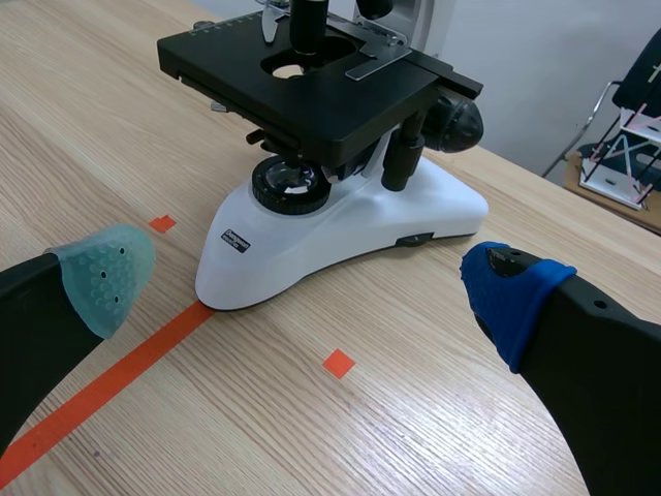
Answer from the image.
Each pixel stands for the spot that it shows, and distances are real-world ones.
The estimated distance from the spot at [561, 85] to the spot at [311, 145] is one hundred twenty-eight centimetres.
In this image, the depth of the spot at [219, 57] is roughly twenty-four centimetres.
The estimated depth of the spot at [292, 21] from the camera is twenty-five centimetres.
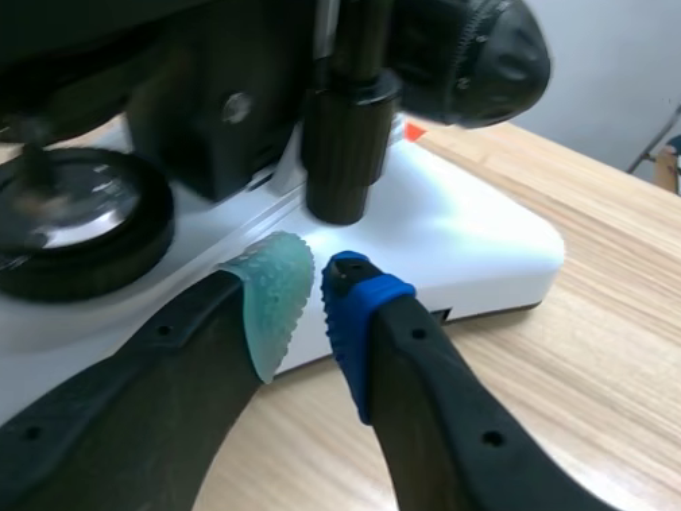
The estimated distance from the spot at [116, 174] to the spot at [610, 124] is one hundred twenty-five centimetres.
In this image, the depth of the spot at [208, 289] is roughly ten centimetres.
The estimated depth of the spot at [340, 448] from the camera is twenty-one centimetres.
